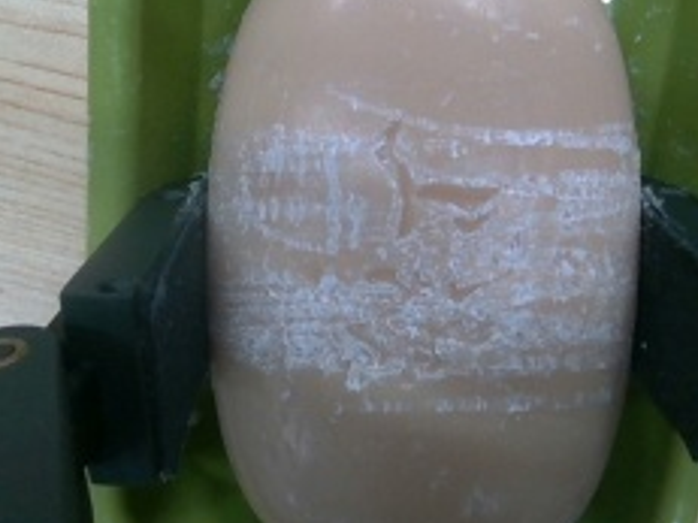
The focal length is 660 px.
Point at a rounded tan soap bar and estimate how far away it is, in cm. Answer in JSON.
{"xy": [424, 161], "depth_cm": 7.0}
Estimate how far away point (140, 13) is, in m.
0.084
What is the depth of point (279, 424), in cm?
7.6
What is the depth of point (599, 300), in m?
0.077
